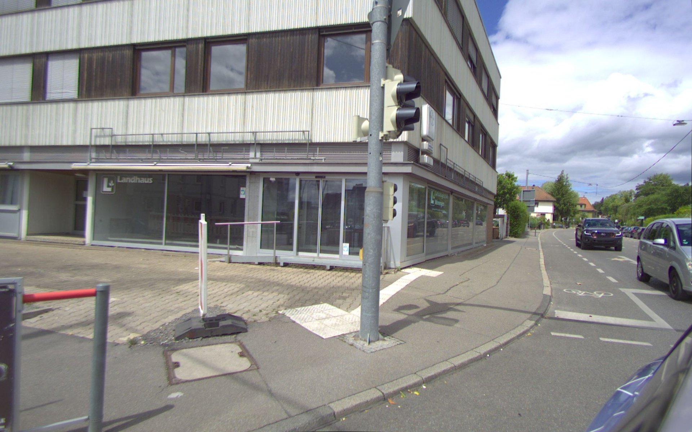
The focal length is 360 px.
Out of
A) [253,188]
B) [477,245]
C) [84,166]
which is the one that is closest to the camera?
[253,188]

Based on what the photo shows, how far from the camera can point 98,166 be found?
10539 mm

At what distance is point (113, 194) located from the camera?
12.0 m

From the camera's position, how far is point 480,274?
8795mm

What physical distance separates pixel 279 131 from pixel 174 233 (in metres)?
9.72

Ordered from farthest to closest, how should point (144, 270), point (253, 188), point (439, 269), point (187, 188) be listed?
point (187, 188) > point (253, 188) > point (439, 269) > point (144, 270)

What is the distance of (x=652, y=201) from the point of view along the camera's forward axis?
58609mm

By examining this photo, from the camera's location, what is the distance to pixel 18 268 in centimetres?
713

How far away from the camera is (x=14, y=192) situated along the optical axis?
41.2 feet

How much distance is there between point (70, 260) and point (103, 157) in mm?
4186

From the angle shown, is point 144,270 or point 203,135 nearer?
point 144,270

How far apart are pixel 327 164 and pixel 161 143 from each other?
17.2 feet

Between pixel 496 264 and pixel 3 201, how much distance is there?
18.0 m

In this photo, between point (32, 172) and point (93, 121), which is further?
point (32, 172)

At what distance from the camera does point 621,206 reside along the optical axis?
71166 millimetres

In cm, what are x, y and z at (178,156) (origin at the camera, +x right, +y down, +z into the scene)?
(-478, -156, 1051)

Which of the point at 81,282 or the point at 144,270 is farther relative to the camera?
the point at 144,270

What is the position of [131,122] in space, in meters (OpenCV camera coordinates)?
(-6.41, -2.63, 10.90)

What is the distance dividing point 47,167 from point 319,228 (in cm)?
917

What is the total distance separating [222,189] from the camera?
59.8 feet

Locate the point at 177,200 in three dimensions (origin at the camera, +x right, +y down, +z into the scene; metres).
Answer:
(-6.90, -0.45, 15.04)

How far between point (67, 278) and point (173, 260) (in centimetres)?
255

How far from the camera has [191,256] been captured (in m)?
9.57
